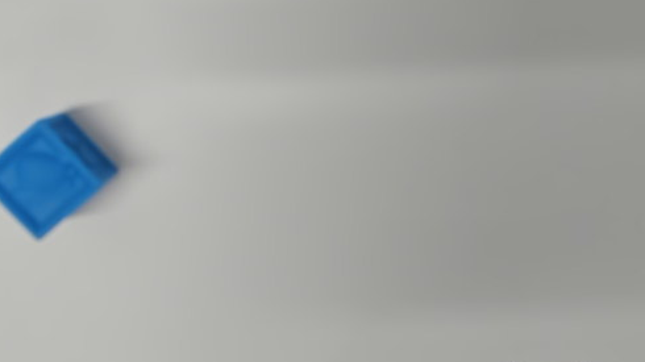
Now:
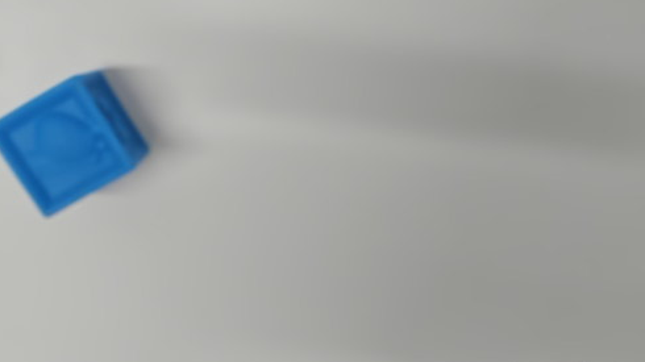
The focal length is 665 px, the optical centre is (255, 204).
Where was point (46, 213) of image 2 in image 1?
[37, 237]
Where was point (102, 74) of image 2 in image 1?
[66, 115]
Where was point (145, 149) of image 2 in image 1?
[113, 170]
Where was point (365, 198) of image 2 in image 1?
[309, 175]
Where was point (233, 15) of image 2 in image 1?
[165, 43]
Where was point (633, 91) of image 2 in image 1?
[519, 39]
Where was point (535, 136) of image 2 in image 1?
[443, 94]
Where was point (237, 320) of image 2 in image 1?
[223, 302]
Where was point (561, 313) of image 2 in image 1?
[502, 244]
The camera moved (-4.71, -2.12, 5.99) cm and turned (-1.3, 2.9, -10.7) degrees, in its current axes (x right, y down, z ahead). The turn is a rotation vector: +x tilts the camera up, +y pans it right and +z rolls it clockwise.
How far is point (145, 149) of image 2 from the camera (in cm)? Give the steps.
In image 1: (113, 170)
Lens distortion: small
With the camera's turn undone = (113, 170) rotated by (1.3, -2.9, 10.7) degrees = (88, 125)
Parallax in x = 88 − 145 = -57 px
Pixels from centre = 88 − 255 = -167 px
Depth = (focal length × move right − pixels from centre × move ahead) / parallax = (665 × (-4.71) − (-167) × 5.99) / (-57) = (-3132.15 − (-1000.33)) / (-57) = -2131.82 / (-57) = 37.4 cm
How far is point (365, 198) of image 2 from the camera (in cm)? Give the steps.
In image 1: (309, 175)
Lens distortion: small
With the camera's turn undone = (309, 175) rotated by (1.3, -2.9, 10.7) degrees = (281, 167)
Parallax in x = 281 − 365 = -84 px
Pixels from centre = 281 − 255 = 26 px
Depth = (focal length × move right − pixels from centre × move ahead) / parallax = (665 × (-4.71) − 26 × 5.99) / (-84) = (-3132.15 − 155.74) / (-84) = -3287.89 / (-84) = 39.1 cm
